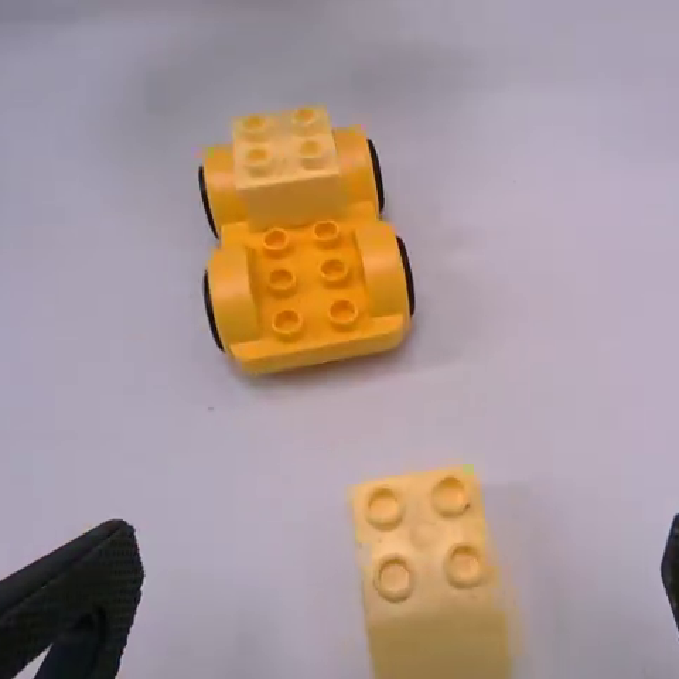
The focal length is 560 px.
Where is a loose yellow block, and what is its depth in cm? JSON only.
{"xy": [437, 623], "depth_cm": 11.4}
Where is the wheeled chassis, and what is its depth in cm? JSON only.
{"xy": [313, 303], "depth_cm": 16.4}
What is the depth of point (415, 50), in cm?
27.0
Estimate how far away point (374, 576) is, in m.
0.117
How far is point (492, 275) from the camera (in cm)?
19.6
